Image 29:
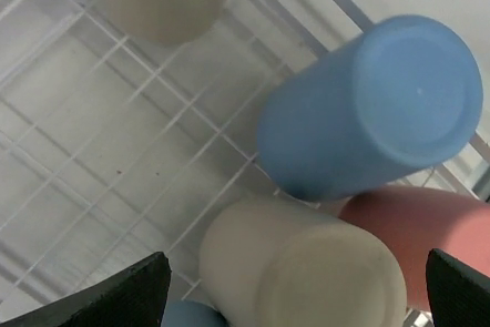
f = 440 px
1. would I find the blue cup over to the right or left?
right
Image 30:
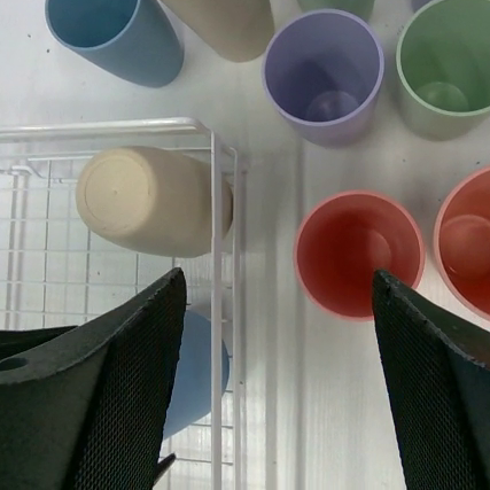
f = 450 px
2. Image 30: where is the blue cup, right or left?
left
